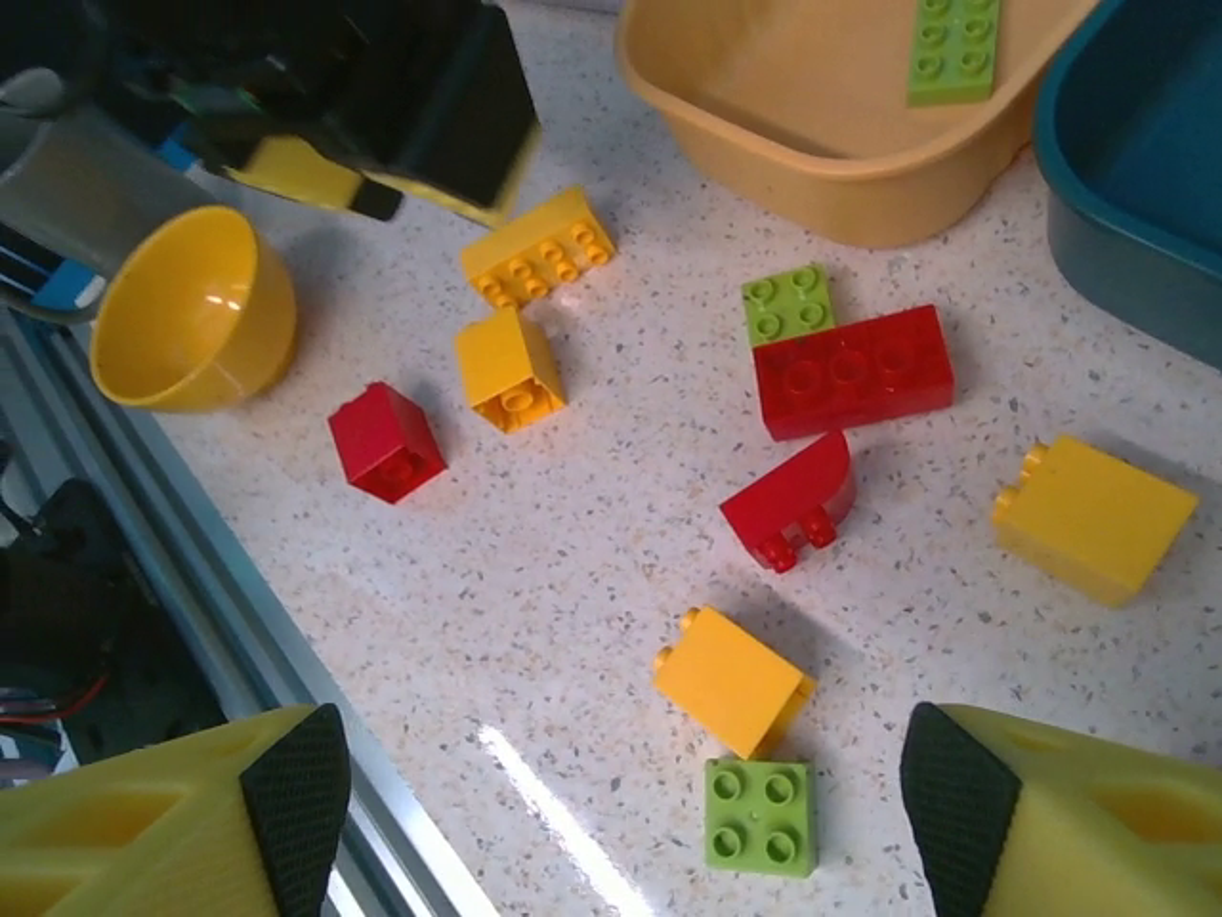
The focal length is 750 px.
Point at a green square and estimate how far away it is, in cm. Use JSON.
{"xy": [760, 816], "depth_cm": 22.6}
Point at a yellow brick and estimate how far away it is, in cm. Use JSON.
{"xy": [736, 679], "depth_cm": 23.0}
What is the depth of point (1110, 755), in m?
0.073
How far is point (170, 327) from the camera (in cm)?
40.8
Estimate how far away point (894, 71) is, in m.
0.316
